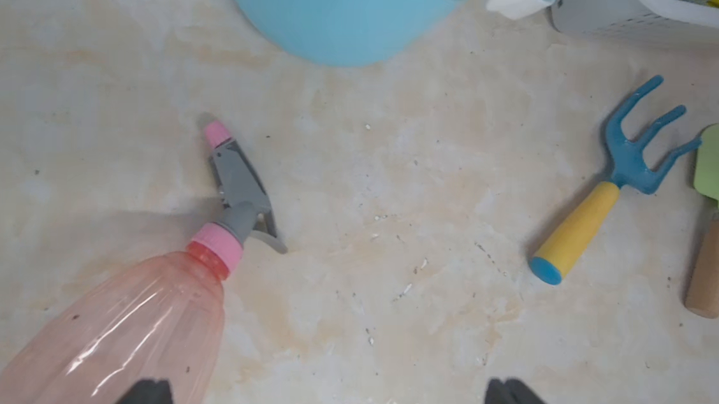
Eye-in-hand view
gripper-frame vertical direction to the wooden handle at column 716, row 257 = down
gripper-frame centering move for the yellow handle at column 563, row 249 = 187mm right; 123mm down
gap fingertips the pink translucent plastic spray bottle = 138mm
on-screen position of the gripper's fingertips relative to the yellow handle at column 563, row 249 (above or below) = below
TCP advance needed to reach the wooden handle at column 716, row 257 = 218mm
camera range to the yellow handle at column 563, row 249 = 319mm
